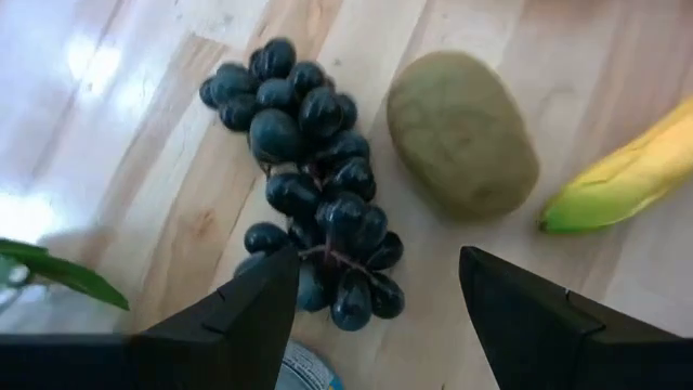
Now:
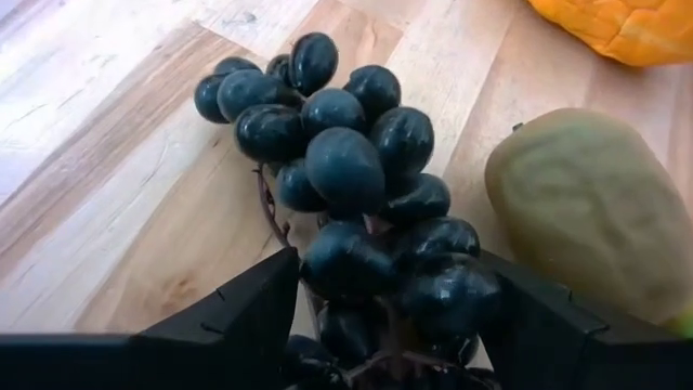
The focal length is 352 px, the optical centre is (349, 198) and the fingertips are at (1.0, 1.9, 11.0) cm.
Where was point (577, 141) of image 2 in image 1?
[421, 85]
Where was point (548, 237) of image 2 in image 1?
[413, 160]
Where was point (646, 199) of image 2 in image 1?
[465, 125]
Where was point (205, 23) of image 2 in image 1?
[198, 32]
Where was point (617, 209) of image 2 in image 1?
[445, 136]
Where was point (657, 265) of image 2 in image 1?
[475, 173]
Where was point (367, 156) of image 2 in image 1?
[285, 127]
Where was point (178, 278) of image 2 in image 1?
[203, 213]
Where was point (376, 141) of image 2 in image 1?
[300, 114]
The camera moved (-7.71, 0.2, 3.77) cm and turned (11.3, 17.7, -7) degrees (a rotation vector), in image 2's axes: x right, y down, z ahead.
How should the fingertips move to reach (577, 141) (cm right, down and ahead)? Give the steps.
In image 1: (421, 85)
Lens distortion: small
With the camera's turn undone = (421, 85) rotated by (-11.3, -17.7, 7) degrees = (319, 162)
Disparity in x = 319 - 577 = -258 px
Pixels from centre = 319 - 349 = -30 px
Depth = (focal length * move right - pixels from centre * move ahead) / disparity = (352 * (-7.71) - (-30) * 3.77) / (-258) = (-2713.92 - (-113.1)) / (-258) = -2600.82 / (-258) = 10.1 cm
Right of the camera = (x - centre x) * depth / focal length = (577 - 349) * 10.1 / 352 = 6.5 cm
Down from the camera = (y - centre y) * depth / focal length = (141 - 198) * 10.1 / 352 = -1.6 cm
Offset = (right, down, depth) - fingertips = (6.5, -1.6, 10.1) - (1.0, 1.9, 11.0) = (5.5, -3.5, -0.9) cm
Between the fingers? no
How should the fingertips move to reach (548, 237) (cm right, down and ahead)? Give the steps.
In image 1: (413, 160)
Lens distortion: small
With the camera's turn undone = (413, 160) rotated by (-11.3, -17.7, 7) degrees = (303, 231)
Disparity in x = 303 - 548 = -245 px
Pixels from centre = 303 - 349 = -46 px
Depth = (focal length * move right - pixels from centre * move ahead) / disparity = (352 * (-7.71) - (-46) * 3.77) / (-245) = (-2713.92 - (-173.42)) / (-245) = -2540.5 / (-245) = 10.4 cm
Right of the camera = (x - centre x) * depth / focal length = (548 - 349) * 10.4 / 352 = 5.9 cm
Down from the camera = (y - centre y) * depth / focal length = (237 - 198) * 10.4 / 352 = 1.2 cm
Offset = (right, down, depth) - fingertips = (5.9, 1.2, 10.4) - (1.0, 1.9, 11.0) = (4.9, -0.7, -0.6) cm
Between the fingers? maybe
